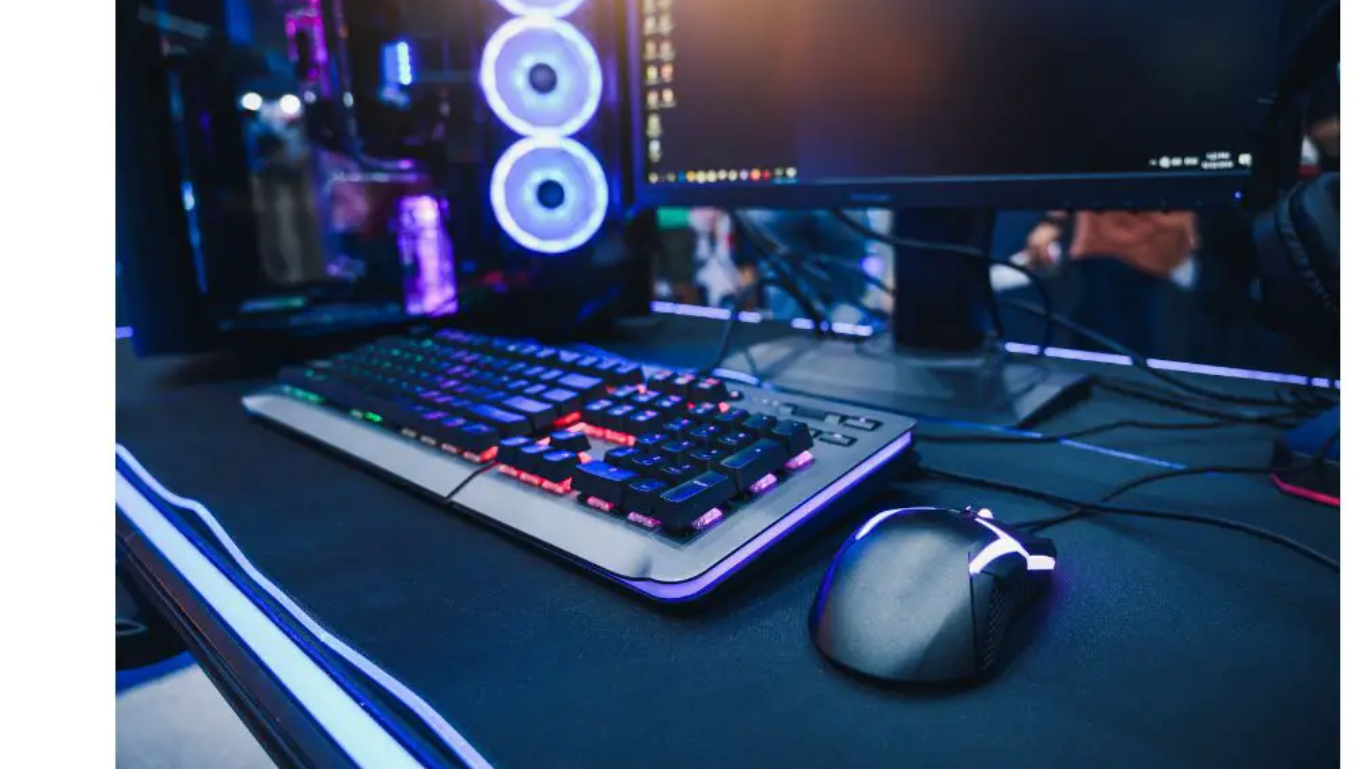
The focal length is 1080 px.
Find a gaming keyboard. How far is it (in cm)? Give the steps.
Pixel: (589, 449)
Edges: (242, 400), (868, 487)
Size in the image = √((868 − 242)² + (487 − 400)²) = 632 px
Physical size ≈ 35.5 cm
Depth = focal length × physical size ÷ size in the image = 1080 × 35.5 ÷ 632 = 60.7 cm
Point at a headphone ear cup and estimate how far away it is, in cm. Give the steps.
Pixel: (1301, 261)
Edges: (1301, 336), (1304, 182)
Size in the image = √((1304 − 1301)² + (336 − 182)²) = 154 px
Physical size ≈ 9.0 cm
Depth = focal length × physical size ÷ size in the image = 1080 × 9.0 ÷ 154 = 63.1 cm
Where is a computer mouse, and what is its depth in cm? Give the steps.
Pixel: (925, 593)
Edges: (811, 632), (1053, 555)
Size in the image = √((1053 − 811)² + (632 − 555)²) = 254 px
Physical size ≈ 10.3 cm
Depth = focal length × physical size ÷ size in the image = 1080 × 10.3 ÷ 254 = 43.8 cm
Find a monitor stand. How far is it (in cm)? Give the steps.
Pixel: (932, 343)
Edges: (755, 345), (1088, 378)
Size in the image = √((1088 − 755)² + (378 − 345)²) = 335 px
Physical size ≈ 27.0 cm
Depth = focal length × physical size ÷ size in the image = 1080 × 27.0 ÷ 335 = 87.0 cm
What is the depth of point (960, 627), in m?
0.425
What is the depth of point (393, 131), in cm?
108.8
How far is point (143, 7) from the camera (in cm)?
95.8
